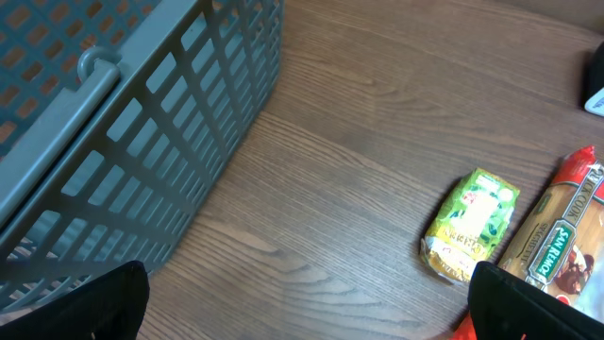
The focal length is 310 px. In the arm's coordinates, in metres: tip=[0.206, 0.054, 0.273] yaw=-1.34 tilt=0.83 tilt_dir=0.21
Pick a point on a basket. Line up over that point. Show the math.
Basket: at (111, 166)
Where the gripper would land: (295, 288)
Offset right in the image ≈ -0.116 m
Offset up in the image ≈ 0.066 m
Image right, in the arm's axes = (cos(yaw), sin(yaw)) = (cos(-1.34), sin(-1.34)) = (0.229, -0.973)
Image up, in the arm's axes = (-sin(yaw), cos(yaw)) = (0.973, 0.229)
Move = offset right * image right + offset up * image up = -0.116 * (0.229, -0.973) + 0.066 * (0.973, 0.229) = (0.038, 0.128) m
Target = tip + move = (0.206, 0.054) + (0.038, 0.128) = (0.244, 0.182) m
Length of the move = sqrt(0.038^2 + 0.128^2) = 0.134 m
Lined up to begin with (within 0.02 m)? 0.134 >= 0.02, so no
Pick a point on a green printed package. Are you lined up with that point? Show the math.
Green printed package: at (462, 239)
Where the gripper would land: (295, 288)
Offset right in the image ≈ 0.188 m
Offset up in the image ≈ 0.052 m
Image right, in the arm's axes = (cos(yaw), sin(yaw)) = (cos(-1.34), sin(-1.34)) = (0.229, -0.973)
Image up, in the arm's axes = (-sin(yaw), cos(yaw)) = (0.973, 0.229)
Move = offset right * image right + offset up * image up = 0.188 * (0.229, -0.973) + 0.052 * (0.973, 0.229) = (0.094, -0.171) m
Target = tip + move = (0.206, 0.054) + (0.094, -0.171) = (0.300, -0.117) m
Length of the move = sqrt(0.094^2 + (-0.171)^2) = 0.195 m
Lined up (within 0.02 m)? 0.195 >= 0.02, so no
